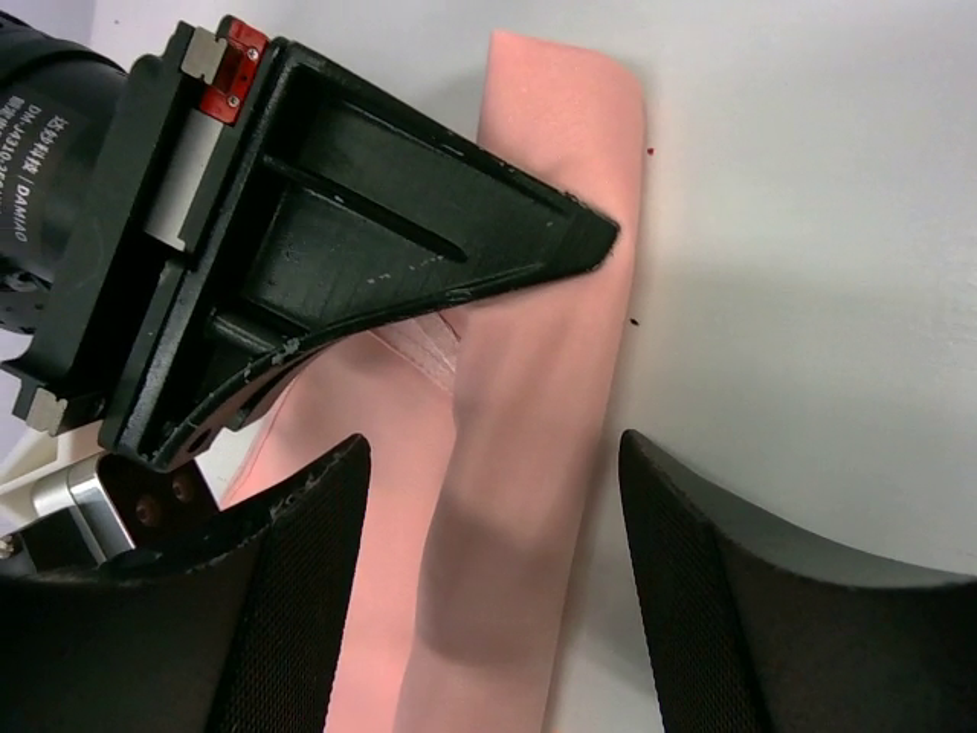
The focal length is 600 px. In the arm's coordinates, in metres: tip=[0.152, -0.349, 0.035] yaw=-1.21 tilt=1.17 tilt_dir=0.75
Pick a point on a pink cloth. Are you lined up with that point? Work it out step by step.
Pink cloth: pixel (480, 403)
Where the gripper would land if lowered straight down: (505, 444)
Gap right in the picture ≈ -0.006 m
Gap up in the picture ≈ 0.010 m
Picture right, in the arm's axes = (cos(yaw), sin(yaw)) = (cos(-1.21), sin(-1.21)) = (0.353, -0.936)
Picture up, in the arm's axes = (-sin(yaw), cos(yaw)) = (0.936, 0.353)
Move = gap right × picture right + gap up × picture up = -0.006 × (0.353, -0.936) + 0.010 × (0.936, 0.353) = (0.007, 0.009) m
Goal = tip + move = (0.152, -0.349) + (0.007, 0.009) = (0.159, -0.340) m
Length of the move = √(0.007² + 0.009²) = 0.011 m
Lined up (within 0.02 m)? 0.011 < 0.02, so yes
